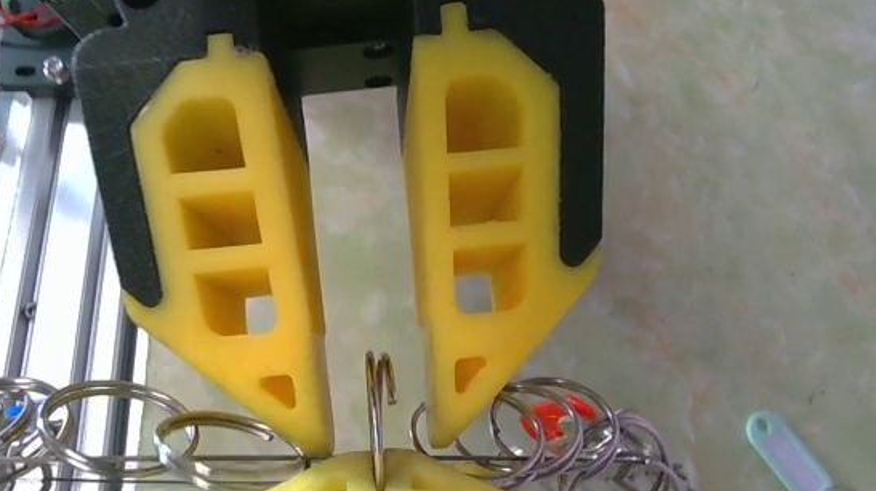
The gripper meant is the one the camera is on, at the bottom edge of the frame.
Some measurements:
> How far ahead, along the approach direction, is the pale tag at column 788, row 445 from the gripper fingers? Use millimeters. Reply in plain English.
Looks like 163mm.
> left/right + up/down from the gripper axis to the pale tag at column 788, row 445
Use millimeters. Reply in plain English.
Shift 204mm to the right and 146mm down.
